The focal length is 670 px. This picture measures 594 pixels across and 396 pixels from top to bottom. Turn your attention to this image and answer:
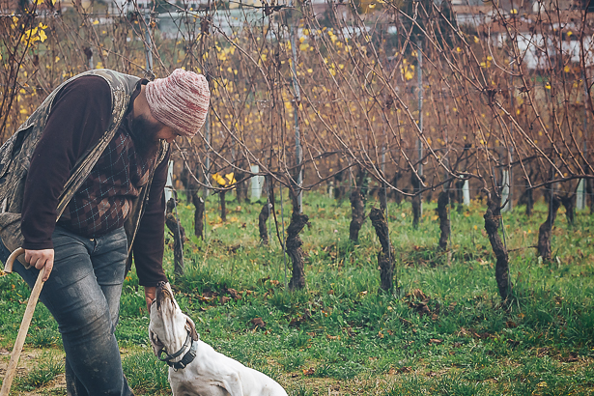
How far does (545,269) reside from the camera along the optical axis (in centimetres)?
767

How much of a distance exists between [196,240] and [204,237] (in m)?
0.21

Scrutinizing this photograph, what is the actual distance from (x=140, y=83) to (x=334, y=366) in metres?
2.63

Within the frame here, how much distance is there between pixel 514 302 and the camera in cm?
597

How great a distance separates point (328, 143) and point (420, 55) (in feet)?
6.40

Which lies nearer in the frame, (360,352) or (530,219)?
(360,352)

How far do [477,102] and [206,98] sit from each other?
6273mm

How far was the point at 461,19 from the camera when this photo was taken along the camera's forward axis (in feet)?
31.2

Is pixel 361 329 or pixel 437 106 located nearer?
pixel 361 329

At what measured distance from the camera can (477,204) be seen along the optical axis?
43.4 feet

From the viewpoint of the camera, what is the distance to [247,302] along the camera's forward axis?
6.45 metres

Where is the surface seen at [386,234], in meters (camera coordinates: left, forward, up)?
(-0.88, 6.67, -0.36)

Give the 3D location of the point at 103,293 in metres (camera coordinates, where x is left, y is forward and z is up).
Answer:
(0.91, 3.11, -0.45)

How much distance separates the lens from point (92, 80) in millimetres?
2864

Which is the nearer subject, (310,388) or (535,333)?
(310,388)

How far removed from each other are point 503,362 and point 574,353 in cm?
57

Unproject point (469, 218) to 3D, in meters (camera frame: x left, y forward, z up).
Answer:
(-2.90, 11.47, -0.35)

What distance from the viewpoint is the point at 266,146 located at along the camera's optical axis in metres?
8.34

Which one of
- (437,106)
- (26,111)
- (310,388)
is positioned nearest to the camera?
(310,388)

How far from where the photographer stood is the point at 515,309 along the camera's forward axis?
5881 millimetres

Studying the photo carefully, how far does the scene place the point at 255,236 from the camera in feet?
31.3

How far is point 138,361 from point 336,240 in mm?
4683

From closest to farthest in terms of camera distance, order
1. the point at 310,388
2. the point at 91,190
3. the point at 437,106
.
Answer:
1. the point at 91,190
2. the point at 310,388
3. the point at 437,106
